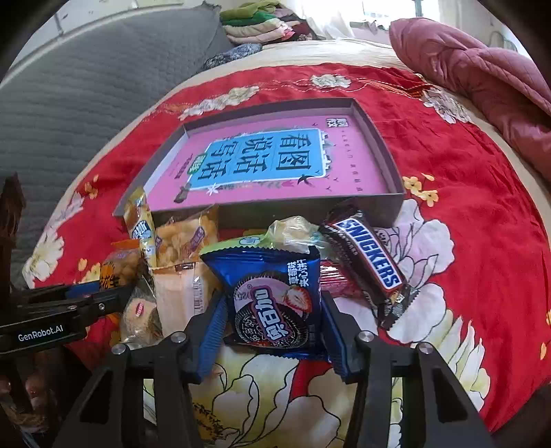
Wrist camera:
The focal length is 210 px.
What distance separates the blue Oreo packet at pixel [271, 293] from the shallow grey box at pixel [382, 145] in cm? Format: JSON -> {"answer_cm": 18.2}
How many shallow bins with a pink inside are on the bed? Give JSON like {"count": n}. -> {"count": 1}
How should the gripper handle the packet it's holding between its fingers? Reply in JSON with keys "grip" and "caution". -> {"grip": "light, steady pinch on both sides", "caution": "thin wrapper, so squeezing hard could crush the contents or burst it"}
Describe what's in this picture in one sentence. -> A black two-fingered gripper holds a blue snack packet over a pile of other packaged snacks, in front of a grey-rimmed bin on a red floral bedspread.
